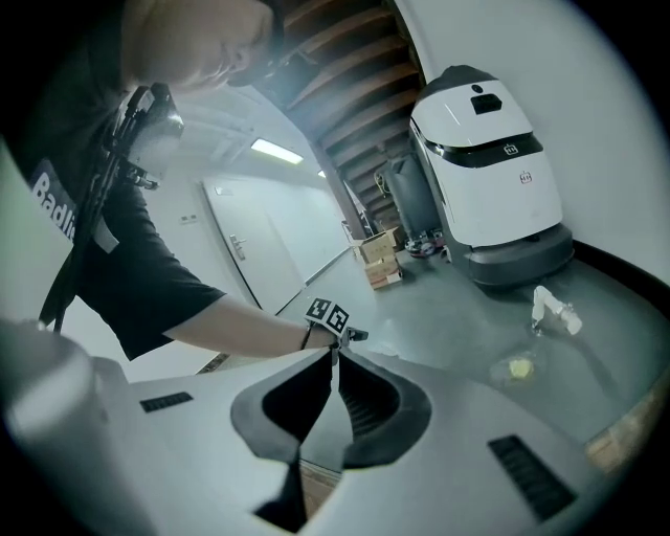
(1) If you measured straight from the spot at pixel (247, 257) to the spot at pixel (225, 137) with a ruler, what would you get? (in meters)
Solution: 1.55 meters
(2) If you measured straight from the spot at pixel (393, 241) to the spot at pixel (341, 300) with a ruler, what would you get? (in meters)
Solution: 1.19 meters
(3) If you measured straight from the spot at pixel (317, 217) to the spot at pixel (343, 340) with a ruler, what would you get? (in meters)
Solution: 3.62 meters
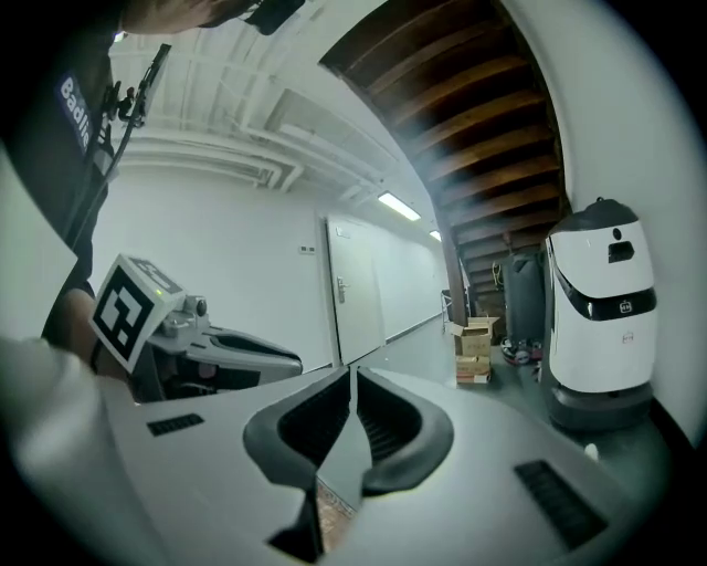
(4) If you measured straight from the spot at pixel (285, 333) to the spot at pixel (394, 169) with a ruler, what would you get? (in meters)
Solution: 2.49 meters
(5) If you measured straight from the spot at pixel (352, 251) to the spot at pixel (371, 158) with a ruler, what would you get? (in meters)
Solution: 1.27 meters
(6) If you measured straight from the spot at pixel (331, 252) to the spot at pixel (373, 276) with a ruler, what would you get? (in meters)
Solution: 0.85 meters
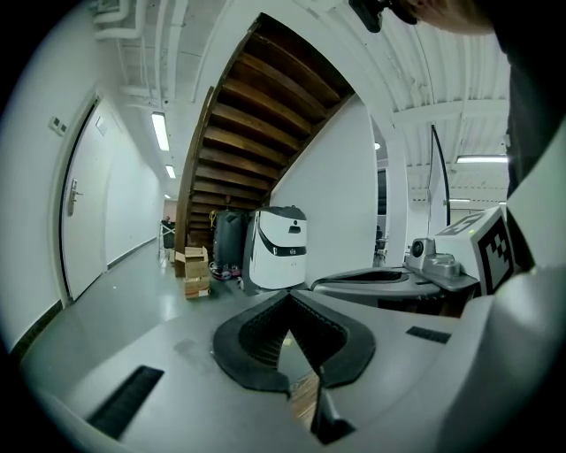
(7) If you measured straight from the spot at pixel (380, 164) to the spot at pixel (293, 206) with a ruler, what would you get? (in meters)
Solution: 4.27 meters
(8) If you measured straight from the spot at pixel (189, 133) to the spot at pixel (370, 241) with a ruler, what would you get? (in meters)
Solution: 3.37 meters
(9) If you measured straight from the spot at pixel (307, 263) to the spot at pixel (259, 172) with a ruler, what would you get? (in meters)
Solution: 1.40 meters
